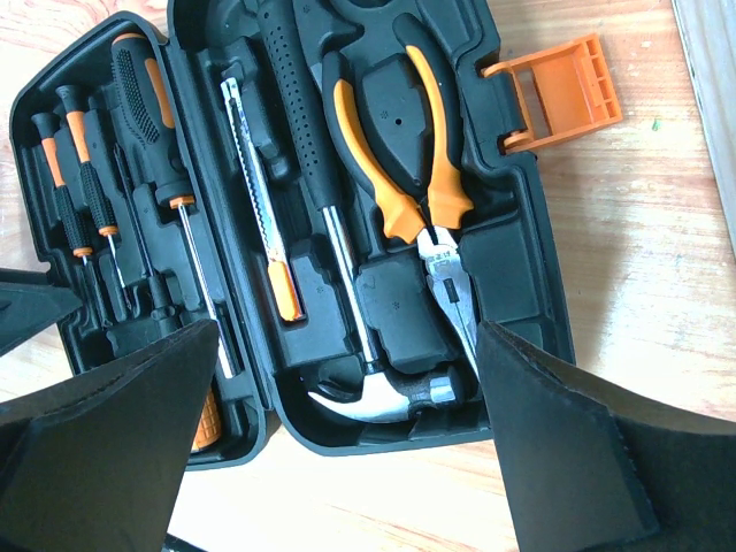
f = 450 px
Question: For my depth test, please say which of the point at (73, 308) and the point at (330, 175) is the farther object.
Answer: point at (73, 308)

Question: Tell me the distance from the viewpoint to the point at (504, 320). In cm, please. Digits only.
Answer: 18.0

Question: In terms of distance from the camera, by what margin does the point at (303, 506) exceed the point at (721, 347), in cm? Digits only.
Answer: 9.2

